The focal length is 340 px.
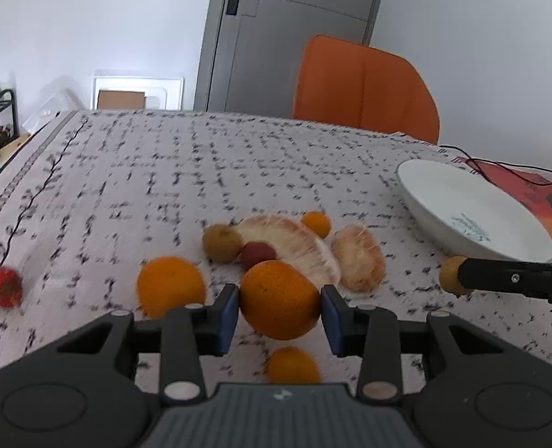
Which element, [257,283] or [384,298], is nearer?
[257,283]

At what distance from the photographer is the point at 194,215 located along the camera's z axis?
10.32 inches

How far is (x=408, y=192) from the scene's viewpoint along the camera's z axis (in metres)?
0.300

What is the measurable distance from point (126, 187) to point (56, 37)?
1608mm

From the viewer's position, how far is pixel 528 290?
135 millimetres

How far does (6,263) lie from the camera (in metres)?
0.176

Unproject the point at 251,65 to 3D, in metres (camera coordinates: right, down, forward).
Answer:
(-0.129, -0.807, 1.589)

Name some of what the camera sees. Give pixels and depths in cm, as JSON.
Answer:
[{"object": "small orange fruit", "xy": [292, 365], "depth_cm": 15.4}, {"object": "big orange", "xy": [279, 300], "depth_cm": 13.3}, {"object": "peeled pomelo segments", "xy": [299, 243], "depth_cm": 24.1}]

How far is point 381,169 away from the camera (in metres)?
0.430

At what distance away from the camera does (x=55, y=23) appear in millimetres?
1174

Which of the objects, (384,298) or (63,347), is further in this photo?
(384,298)

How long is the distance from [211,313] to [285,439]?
0.208ft

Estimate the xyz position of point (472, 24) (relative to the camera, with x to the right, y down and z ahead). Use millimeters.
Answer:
(755, -765, 970)

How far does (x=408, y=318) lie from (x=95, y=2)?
176.8cm

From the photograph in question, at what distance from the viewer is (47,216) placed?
0.729ft

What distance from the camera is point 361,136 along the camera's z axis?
54.8 cm

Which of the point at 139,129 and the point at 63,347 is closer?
the point at 63,347

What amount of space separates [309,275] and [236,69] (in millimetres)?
1603
